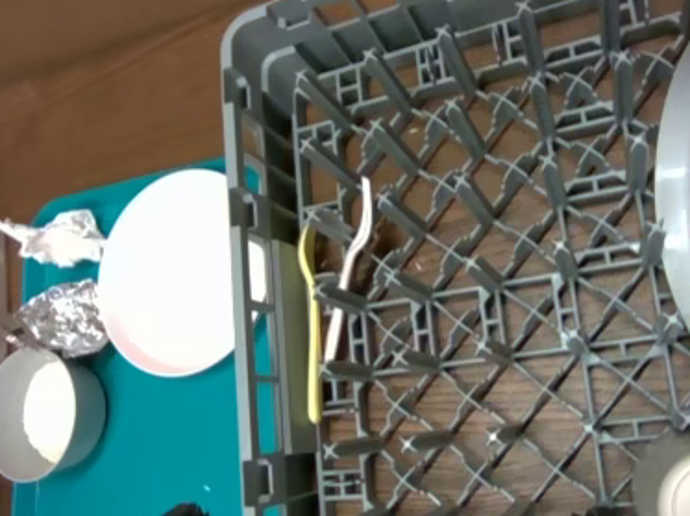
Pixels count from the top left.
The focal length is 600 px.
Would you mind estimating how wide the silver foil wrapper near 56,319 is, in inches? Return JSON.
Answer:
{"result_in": 3.2}
